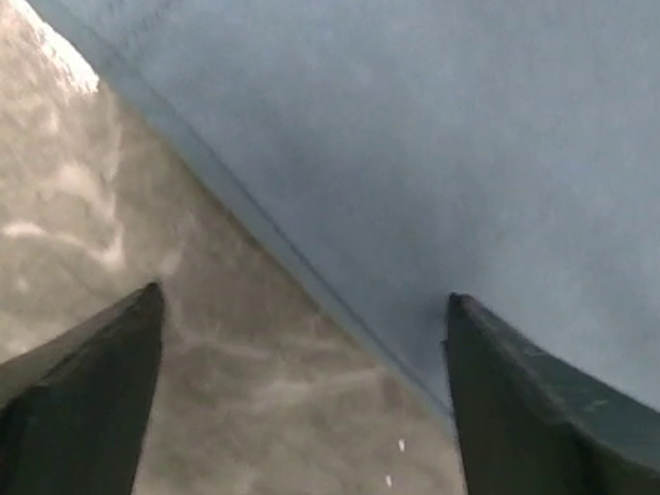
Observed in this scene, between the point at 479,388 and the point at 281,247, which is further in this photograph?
the point at 281,247

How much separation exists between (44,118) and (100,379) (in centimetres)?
5.6

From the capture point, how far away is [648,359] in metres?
0.169

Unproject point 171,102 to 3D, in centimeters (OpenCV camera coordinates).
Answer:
(-3.1, -2.8, 13.7)

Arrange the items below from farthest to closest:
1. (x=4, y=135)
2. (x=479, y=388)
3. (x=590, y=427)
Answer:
1. (x=4, y=135)
2. (x=479, y=388)
3. (x=590, y=427)

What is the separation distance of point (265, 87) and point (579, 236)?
0.246 feet

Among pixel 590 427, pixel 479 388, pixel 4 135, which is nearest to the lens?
pixel 590 427

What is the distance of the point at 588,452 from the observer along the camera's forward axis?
0.070 m

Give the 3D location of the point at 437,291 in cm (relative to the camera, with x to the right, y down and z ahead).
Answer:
(2.4, 0.9, 15.7)

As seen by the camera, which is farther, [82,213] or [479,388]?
[82,213]

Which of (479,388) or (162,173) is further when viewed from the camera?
(162,173)

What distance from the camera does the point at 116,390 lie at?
0.119m

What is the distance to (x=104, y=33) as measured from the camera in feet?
0.432

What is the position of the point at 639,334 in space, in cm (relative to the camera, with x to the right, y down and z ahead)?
(7.2, 2.0, 16.6)

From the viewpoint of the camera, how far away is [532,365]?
10.1 centimetres

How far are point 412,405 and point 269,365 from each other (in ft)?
0.116

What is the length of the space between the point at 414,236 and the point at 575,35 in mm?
52

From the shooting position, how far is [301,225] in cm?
14.9

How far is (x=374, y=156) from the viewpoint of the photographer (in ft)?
0.475

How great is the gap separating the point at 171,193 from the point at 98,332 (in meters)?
0.039

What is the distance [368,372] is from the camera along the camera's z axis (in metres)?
0.164

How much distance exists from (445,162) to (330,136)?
0.080 feet

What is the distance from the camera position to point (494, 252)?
155 millimetres
